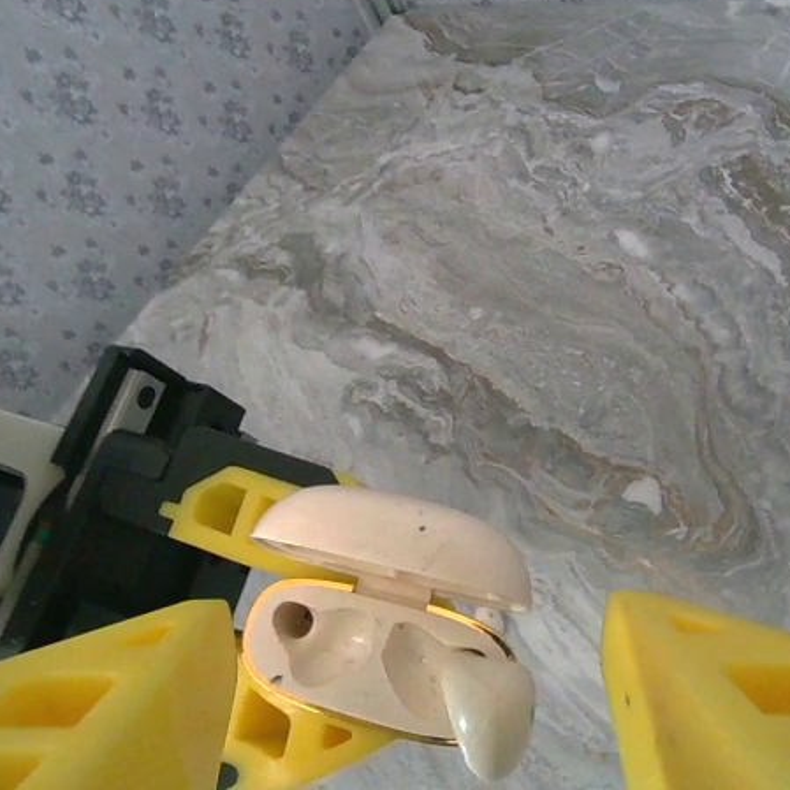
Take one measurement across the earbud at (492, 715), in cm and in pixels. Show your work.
Physical span ≈ 1.5 cm
Edge pixels: (447, 715), (532, 715)
Span in pixels = 532 - 447 = 85 px
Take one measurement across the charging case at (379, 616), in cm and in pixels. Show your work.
Physical span ≈ 4.2 cm
Edge pixels: (354, 720), (408, 498)
Span in pixels = √((408 - 354)² + (720 - 498)²) = 228 px
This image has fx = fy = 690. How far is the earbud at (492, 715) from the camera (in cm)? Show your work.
Depth = focal length × physical span / span in pixels = 690 × 1.5 / 85 = 12.2 cm
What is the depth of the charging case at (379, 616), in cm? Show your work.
Depth = focal length × physical span / span in pixels = 690 × 4.2 / 228 = 12.7 cm
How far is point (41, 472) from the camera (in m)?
0.167
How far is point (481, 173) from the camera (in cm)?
56.9
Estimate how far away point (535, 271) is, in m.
0.483
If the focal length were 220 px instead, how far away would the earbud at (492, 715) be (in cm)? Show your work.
Depth = focal length × physical span / span in pixels = 220 × 1.5 / 85 = 3.9 cm
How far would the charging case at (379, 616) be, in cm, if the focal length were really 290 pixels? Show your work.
Depth = focal length × physical span / span in pixels = 290 × 4.2 / 228 = 5.3 cm
